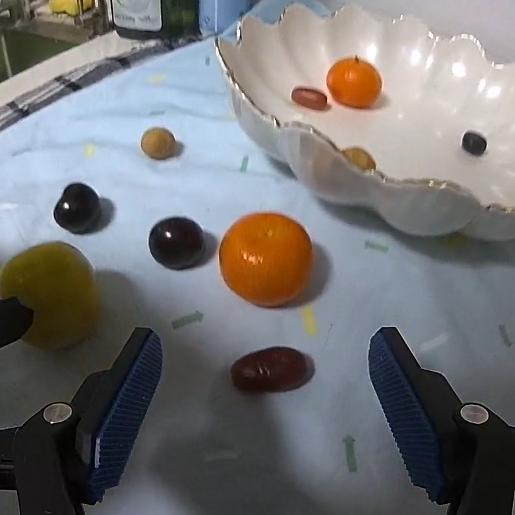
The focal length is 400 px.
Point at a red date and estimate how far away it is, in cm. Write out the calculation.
Pixel: (276, 368)
Edges: (231, 369), (312, 369)
Size in the image = 312 − 231 = 81 px
Real size ≈ 3.4 cm
Depth = focal length × real size ÷ size in the image = 400 × 3.4 ÷ 81 = 16.8 cm
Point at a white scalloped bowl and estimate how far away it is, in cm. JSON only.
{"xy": [442, 88], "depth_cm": 33.8}
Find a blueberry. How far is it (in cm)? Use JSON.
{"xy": [76, 212], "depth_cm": 20.5}
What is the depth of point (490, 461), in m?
0.057
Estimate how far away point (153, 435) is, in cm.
14.1
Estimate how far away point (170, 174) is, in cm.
25.4
